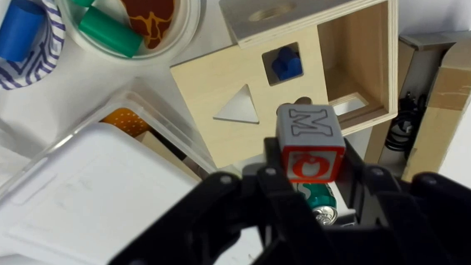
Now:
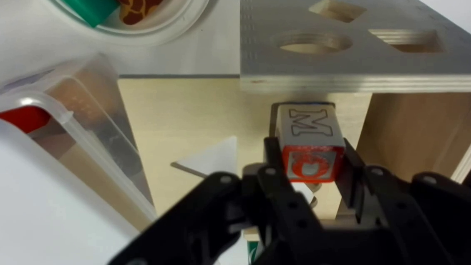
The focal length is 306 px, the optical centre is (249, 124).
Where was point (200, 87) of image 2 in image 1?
[217, 57]
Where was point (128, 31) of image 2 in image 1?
[153, 53]
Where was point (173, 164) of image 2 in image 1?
[214, 118]
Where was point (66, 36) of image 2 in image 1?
[111, 73]
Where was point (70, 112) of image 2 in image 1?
[142, 107]
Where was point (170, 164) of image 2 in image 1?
[213, 118]
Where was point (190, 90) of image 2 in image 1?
[212, 61]
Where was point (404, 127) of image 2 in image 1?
[358, 51]
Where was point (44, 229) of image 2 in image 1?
[143, 200]
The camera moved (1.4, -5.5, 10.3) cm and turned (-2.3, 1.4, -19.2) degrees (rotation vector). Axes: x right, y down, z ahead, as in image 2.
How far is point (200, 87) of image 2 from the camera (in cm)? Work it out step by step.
In image 1: (217, 57)
Lens distortion: small
With the camera's turn undone = (217, 57) rotated by (2.3, -1.4, 19.2) degrees = (235, 36)
Disparity in y = 36 - 87 = -51 px
Pixels from centre = 36 - 124 = -88 px
Depth = (focal length × move down - pixels from centre × move ahead) / disparity = (306 × (-5.5) - (-88) × 10.3) / (-51) = (-1683 - (-906.4)) / (-51) = -776.6 / (-51) = 15.2 cm
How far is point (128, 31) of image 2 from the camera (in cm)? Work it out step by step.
In image 1: (153, 53)
Lens distortion: small
With the camera's turn undone = (153, 53) rotated by (2.3, -1.4, 19.2) degrees = (175, 10)
Disparity in x = 175 - 128 = 47 px
Pixels from centre = 175 - 249 = -74 px
Depth = (focal length × move right - pixels from centre × move ahead) / disparity = (306 × 1.4 - (-74) × 10.3) / 47 = (428.4 - (-762.2)) / 47 = 1190.6 / 47 = 25.3 cm
